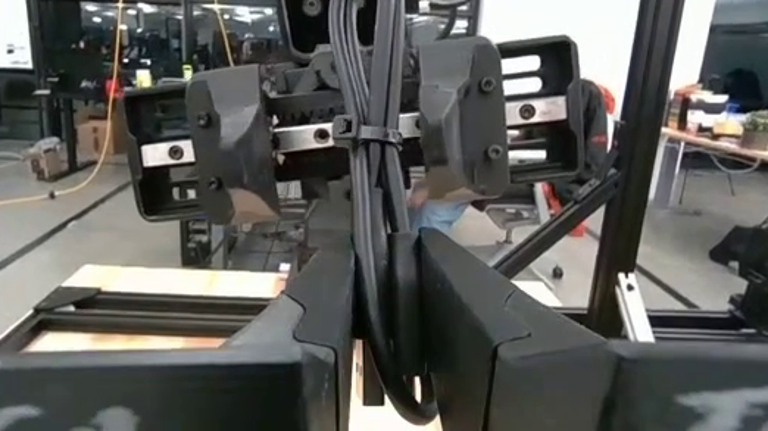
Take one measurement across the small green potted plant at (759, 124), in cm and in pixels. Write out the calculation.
True size ≈ 22.8 cm
Edges: (756, 148), (762, 111)
Size in pixels = √((762 - 756)² + (148 - 111)²) = 37 px
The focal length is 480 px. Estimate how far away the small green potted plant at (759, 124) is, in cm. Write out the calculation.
Distance = focal length · true size / size in pixels = 480 · 22.8 / 37 = 295.8 cm
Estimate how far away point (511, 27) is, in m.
4.239
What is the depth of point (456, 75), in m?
0.163
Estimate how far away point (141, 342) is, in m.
0.589
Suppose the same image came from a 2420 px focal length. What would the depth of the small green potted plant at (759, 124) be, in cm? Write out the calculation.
Distance = focal length · true size / size in pixels = 2420 · 22.8 / 37 = 1491.2 cm
